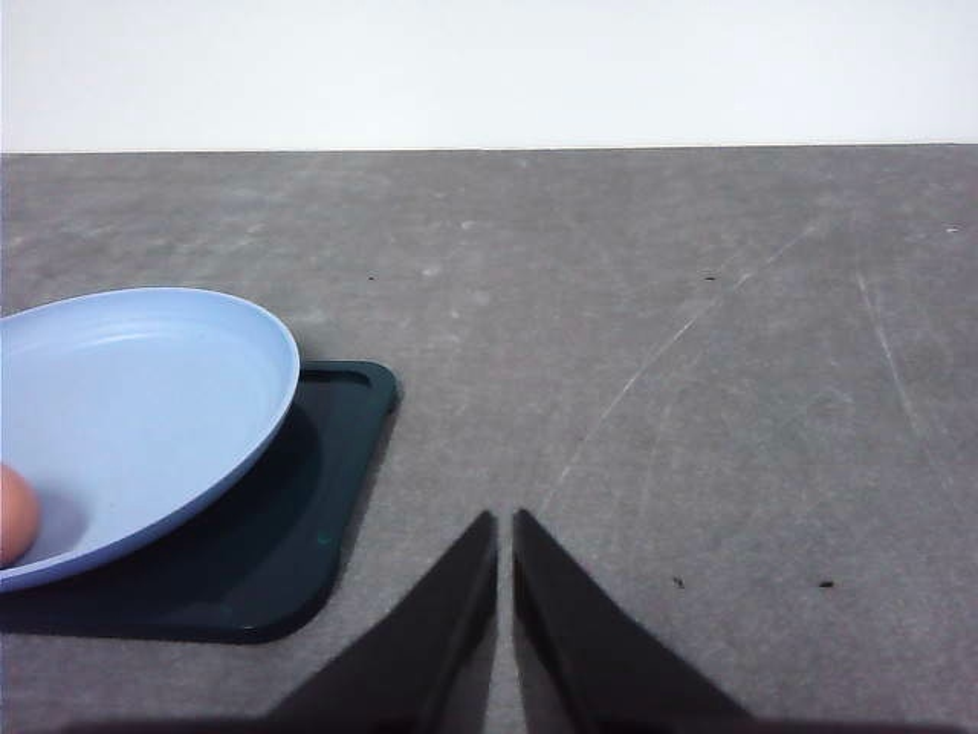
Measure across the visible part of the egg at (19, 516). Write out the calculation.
Actual size ≈ 3.1 cm
Edges: (19, 476), (19, 557)
Size in pixels = 557 - 476 = 81 px
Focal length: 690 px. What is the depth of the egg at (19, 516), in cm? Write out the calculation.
Distance = focal length · actual size / size in pixels = 690 · 3.1 / 81 = 26.4 cm
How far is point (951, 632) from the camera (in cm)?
23.4
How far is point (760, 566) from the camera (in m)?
0.26
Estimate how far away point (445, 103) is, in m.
0.68
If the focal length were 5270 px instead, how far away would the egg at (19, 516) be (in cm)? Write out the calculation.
Distance = focal length · actual size / size in pixels = 5270 · 3.1 / 81 = 201.7 cm
